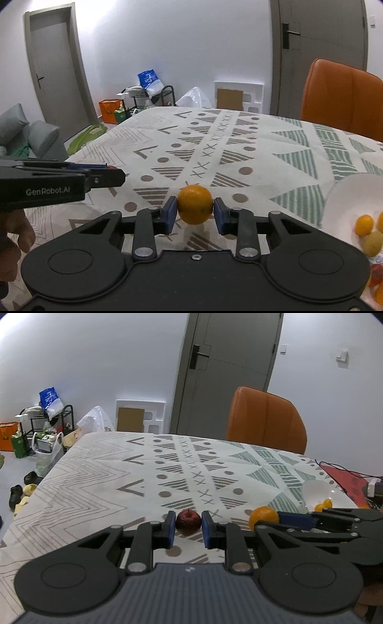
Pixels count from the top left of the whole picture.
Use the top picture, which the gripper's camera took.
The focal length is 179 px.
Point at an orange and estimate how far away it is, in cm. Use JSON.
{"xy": [195, 203], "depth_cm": 13.4}
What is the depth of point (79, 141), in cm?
202.1
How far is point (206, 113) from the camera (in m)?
0.427
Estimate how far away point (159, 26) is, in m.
1.439
